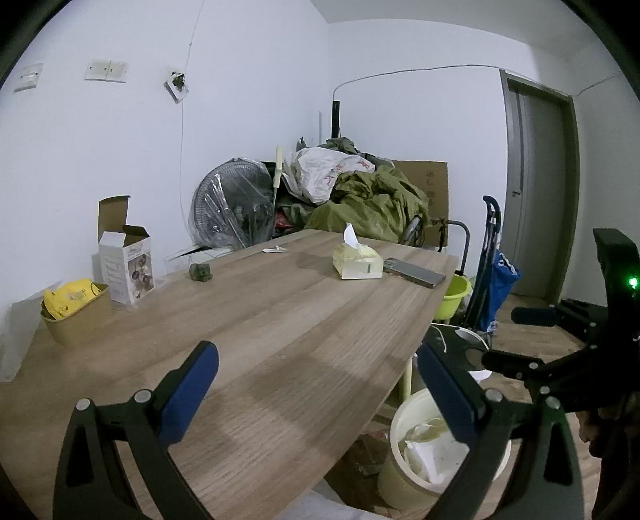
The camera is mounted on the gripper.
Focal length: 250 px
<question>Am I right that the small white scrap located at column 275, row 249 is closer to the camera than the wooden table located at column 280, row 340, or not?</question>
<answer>No.</answer>
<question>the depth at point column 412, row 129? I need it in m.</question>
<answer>1.734 m.</answer>
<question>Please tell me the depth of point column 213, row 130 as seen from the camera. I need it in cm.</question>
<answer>85.2 cm.</answer>
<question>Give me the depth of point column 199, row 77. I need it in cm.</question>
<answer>68.2 cm.</answer>
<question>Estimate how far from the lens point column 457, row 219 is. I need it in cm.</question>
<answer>183.1 cm.</answer>
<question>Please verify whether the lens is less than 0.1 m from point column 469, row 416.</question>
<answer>Yes.</answer>
